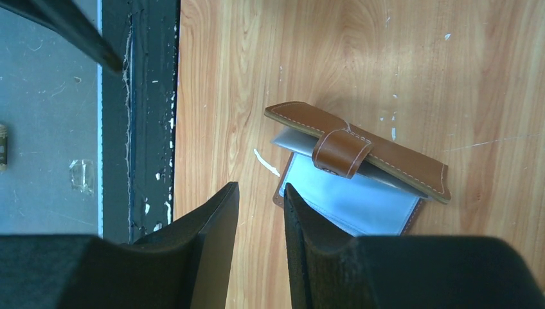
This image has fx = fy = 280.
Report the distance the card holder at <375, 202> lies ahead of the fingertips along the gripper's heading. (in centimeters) 2.2
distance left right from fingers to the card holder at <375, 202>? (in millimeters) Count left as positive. -83
